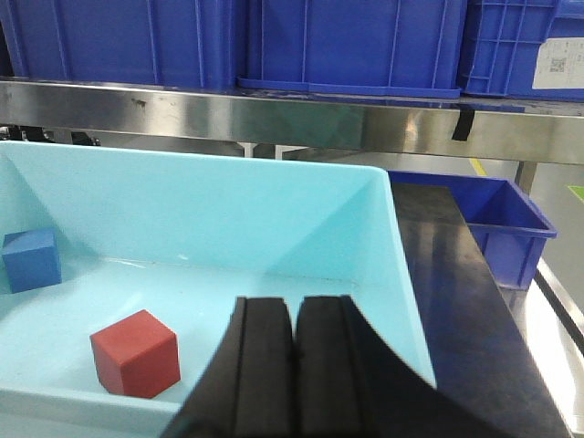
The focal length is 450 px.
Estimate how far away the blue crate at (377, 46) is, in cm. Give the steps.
Real span ~ 31.0 cm
Edges: (249, 42), (459, 49)
Span in the image = sqrt((459 - 249)**2 + (49 - 42)**2) = 210 px
Distance from the camera = focal length * real span / span in the image = 450 * 31.0 / 210 = 66.4 cm
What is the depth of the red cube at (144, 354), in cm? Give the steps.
Real span ~ 4.9 cm
Edges: (99, 377), (176, 339)
Span in the image = sqrt((176 - 99)**2 + (377 - 339)**2) = 86 px
Distance from the camera = focal length * real span / span in the image = 450 * 4.9 / 86 = 25.6 cm
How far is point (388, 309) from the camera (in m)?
0.243
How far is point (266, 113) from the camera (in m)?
0.569
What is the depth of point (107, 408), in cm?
15.5
